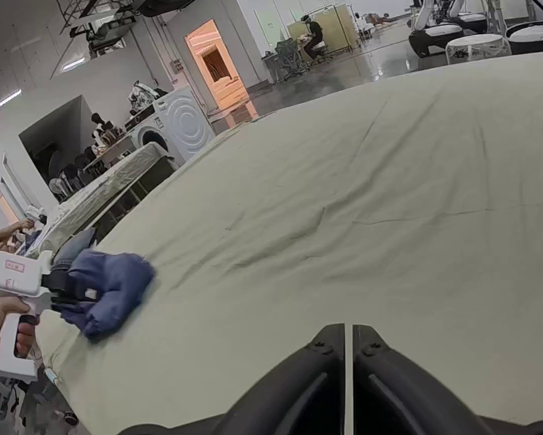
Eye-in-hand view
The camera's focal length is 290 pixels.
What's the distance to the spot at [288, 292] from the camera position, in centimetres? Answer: 29.9 cm.
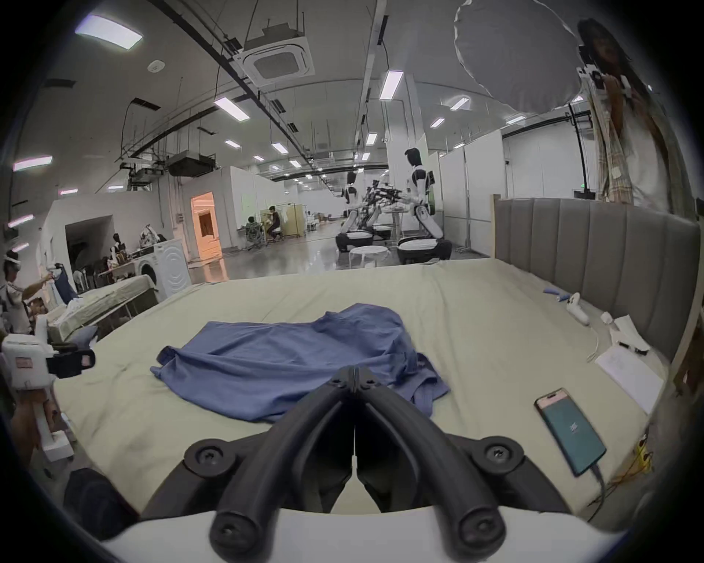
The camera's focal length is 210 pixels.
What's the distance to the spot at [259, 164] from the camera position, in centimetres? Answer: 733.2 cm.
